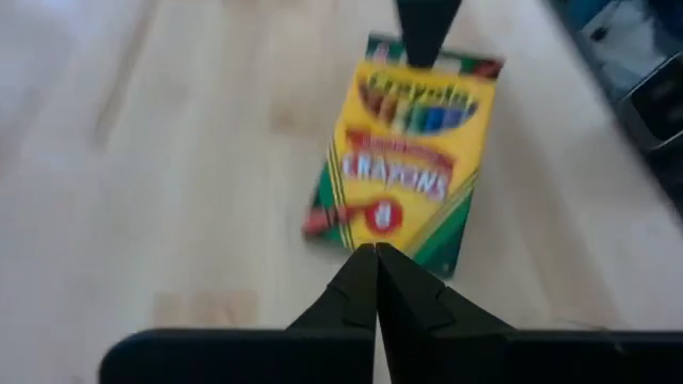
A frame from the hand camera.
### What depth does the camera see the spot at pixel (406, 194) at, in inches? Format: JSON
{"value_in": 6.0}

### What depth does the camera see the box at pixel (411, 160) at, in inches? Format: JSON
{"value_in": 6.1}

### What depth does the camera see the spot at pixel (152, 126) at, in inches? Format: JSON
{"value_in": 7.1}

